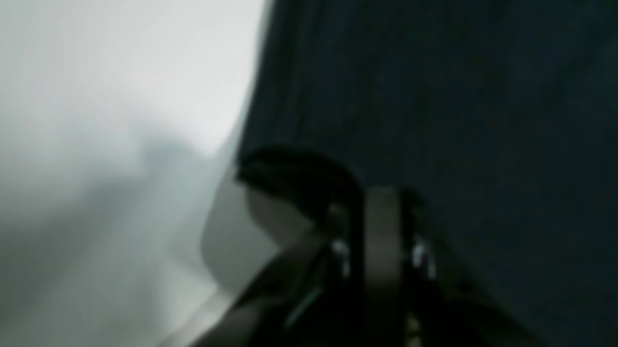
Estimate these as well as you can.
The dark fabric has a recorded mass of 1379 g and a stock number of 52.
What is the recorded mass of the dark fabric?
The recorded mass of the dark fabric is 1379 g.
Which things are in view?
A dark cloth, a pale surface and part of a dark gripper are in view.
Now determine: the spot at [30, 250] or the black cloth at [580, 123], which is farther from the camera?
The black cloth at [580, 123].
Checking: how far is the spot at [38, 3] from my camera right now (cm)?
21.7 cm.
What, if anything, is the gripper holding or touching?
Apparently the edge of the dark fabric.
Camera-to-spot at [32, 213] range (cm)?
19.4 cm.
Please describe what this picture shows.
The picture is a dim, blurry close-up of dark fabric lying on a pale surface, with dark gripper parts at the bottom edge.
